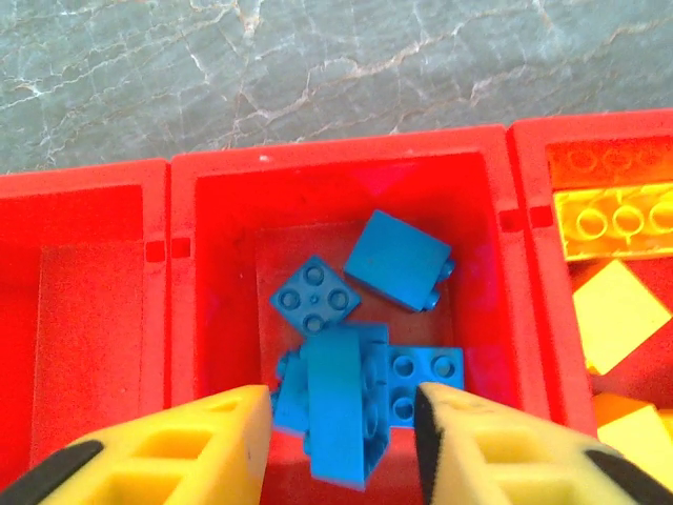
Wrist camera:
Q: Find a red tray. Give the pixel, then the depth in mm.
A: x=169, y=263, 141 millimeters
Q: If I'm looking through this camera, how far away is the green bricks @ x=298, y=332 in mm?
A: not in view
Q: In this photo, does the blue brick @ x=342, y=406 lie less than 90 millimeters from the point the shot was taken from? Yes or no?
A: no
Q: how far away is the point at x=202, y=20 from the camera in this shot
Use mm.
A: 248
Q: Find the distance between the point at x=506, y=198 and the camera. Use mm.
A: 137
